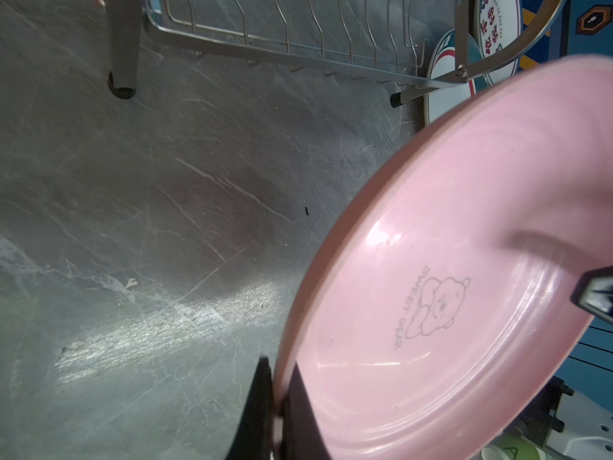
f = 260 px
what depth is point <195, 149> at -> 0.194 meters
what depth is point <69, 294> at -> 0.151 meters
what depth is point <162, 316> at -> 0.190 meters
